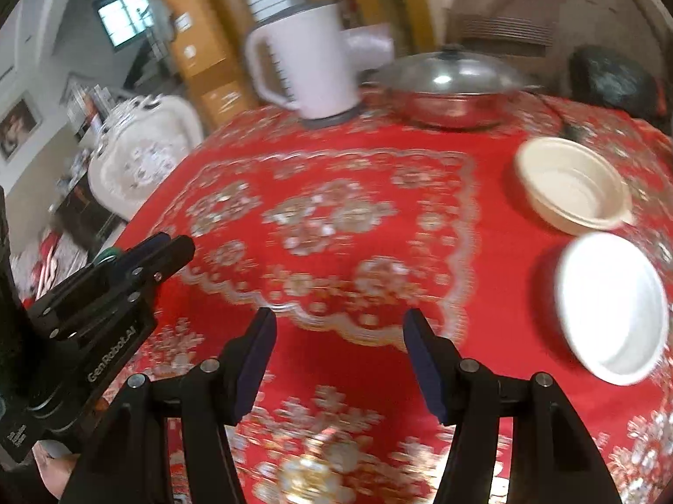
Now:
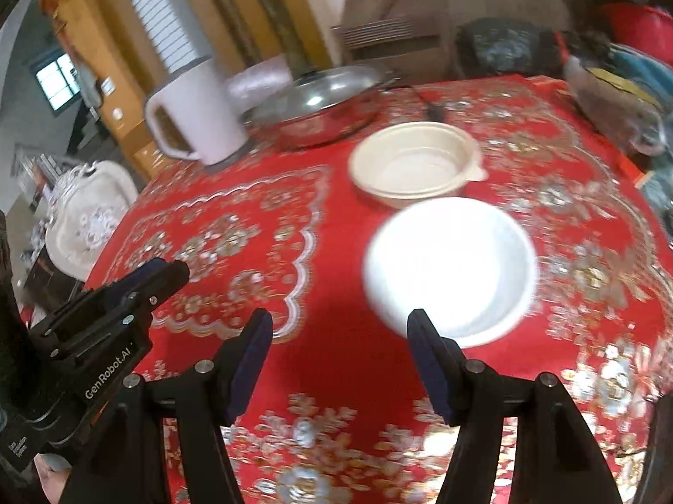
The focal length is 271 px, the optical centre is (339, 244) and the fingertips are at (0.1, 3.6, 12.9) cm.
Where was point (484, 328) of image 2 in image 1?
[624, 370]
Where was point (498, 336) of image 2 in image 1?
[637, 379]
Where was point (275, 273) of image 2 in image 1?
[424, 269]
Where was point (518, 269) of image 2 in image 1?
[655, 320]
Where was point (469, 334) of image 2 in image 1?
[606, 372]
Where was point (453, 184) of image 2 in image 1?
[613, 221]
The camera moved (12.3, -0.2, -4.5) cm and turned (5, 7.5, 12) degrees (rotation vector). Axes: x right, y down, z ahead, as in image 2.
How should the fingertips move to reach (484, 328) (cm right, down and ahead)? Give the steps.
Same point in image 1: (624, 370)
Lens distortion: too large to triangulate
Depth by eye ≈ 15.2 cm
Right of the camera ≈ 9.5 cm
Down from the camera ≈ 5.5 cm
From the fingertips = (right, down, depth) − fingertips = (9.5, 5.5, 15.2) − (0.1, 3.6, 12.9) = (9.4, 1.9, 2.3) cm
Between the fingers? no
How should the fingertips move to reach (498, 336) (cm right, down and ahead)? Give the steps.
Same point in image 1: (637, 379)
Lens distortion: too large to triangulate
Depth by eye ≈ 13.8 cm
Right of the camera ≈ 9.7 cm
Down from the camera ≈ 5.6 cm
From the fingertips = (right, down, depth) − fingertips = (9.7, 5.6, 13.8) − (0.1, 3.6, 12.9) = (9.6, 2.0, 0.9) cm
Between the fingers? no
